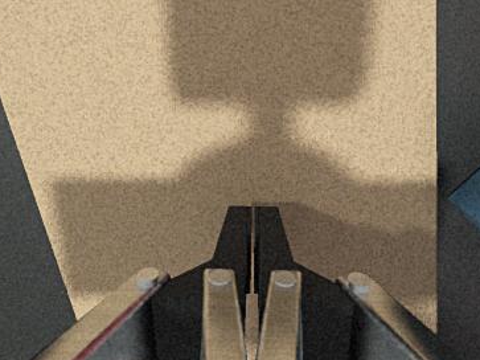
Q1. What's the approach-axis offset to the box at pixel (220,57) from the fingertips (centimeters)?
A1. Around 1.1 cm.

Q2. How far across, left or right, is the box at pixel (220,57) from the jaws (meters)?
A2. Left: 0.011 m.

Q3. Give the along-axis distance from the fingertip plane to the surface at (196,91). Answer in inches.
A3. Around 0.4 in.

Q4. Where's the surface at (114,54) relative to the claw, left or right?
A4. Left.

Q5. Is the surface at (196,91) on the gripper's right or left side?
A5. Left.

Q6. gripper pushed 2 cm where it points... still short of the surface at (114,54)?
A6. No.

